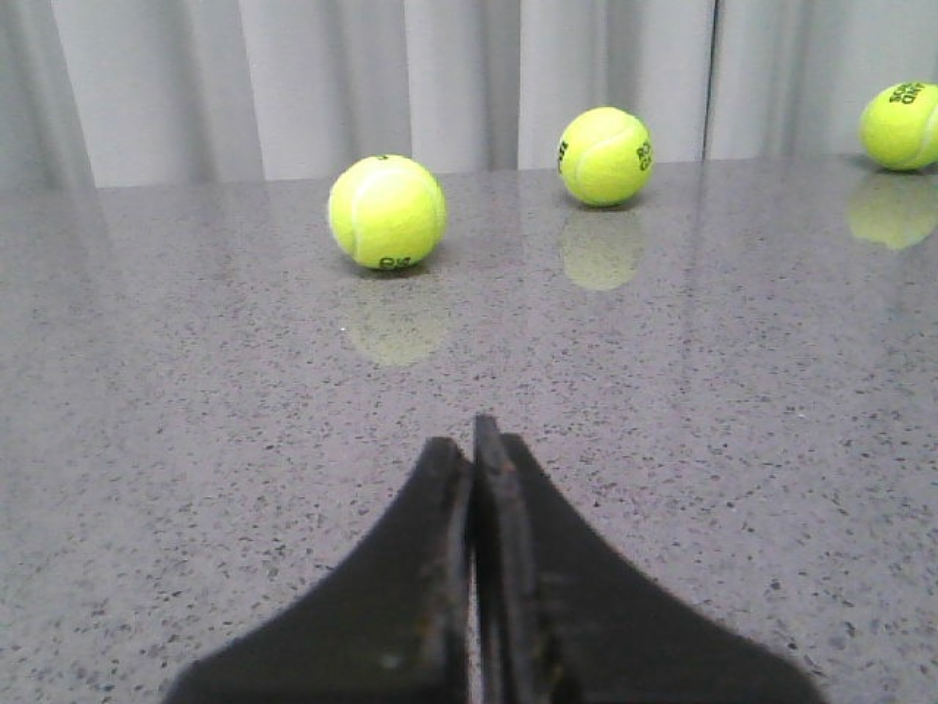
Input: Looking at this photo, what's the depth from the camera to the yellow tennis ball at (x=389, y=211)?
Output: Estimated at 395 millimeters.
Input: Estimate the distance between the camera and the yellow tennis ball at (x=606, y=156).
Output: 489 millimeters, roughly.
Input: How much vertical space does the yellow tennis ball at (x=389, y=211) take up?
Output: It's 62 millimeters tall.
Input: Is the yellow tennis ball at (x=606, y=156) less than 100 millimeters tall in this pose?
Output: Yep
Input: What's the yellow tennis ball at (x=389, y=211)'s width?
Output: 66 millimeters or so.
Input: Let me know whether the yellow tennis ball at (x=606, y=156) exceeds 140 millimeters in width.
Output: Nope
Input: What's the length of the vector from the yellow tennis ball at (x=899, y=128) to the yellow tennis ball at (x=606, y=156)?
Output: Roughly 233 millimeters.
